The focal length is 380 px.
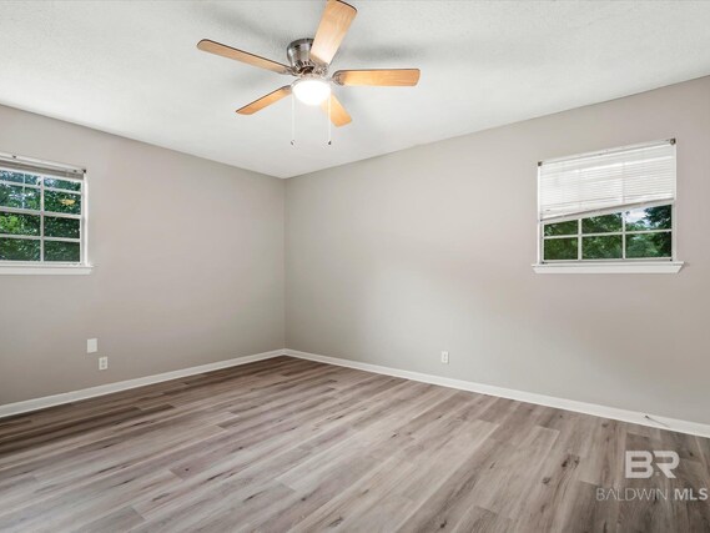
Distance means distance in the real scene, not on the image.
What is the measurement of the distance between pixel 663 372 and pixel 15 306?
5.30 m

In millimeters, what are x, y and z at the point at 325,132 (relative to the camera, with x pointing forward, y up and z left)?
(3815, 1358, 307)

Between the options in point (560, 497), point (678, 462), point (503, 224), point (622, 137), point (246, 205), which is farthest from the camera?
point (246, 205)

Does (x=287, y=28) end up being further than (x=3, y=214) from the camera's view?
No

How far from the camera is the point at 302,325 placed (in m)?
5.39

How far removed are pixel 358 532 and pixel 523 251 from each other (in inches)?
109

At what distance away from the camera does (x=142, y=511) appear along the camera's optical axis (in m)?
1.87

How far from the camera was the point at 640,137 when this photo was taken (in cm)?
303

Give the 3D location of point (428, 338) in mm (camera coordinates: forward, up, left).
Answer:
(4159, -801, -811)

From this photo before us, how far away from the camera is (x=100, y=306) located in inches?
145

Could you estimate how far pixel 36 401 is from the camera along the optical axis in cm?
326

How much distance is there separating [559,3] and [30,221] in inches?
172

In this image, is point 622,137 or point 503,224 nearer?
point 622,137

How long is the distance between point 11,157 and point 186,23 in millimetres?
2328

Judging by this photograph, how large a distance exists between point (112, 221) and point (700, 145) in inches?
203

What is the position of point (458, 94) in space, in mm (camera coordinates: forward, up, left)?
(3034, 1387, -832)

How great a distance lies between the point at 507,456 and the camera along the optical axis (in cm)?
247

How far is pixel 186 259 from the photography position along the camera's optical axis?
442cm

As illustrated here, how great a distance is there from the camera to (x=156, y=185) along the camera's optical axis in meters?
4.15

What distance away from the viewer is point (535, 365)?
3.47m

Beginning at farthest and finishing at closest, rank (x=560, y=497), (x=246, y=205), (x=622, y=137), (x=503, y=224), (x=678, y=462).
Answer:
(x=246, y=205) → (x=503, y=224) → (x=622, y=137) → (x=678, y=462) → (x=560, y=497)

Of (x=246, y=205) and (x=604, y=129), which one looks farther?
(x=246, y=205)

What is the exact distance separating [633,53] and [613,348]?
2.18 meters
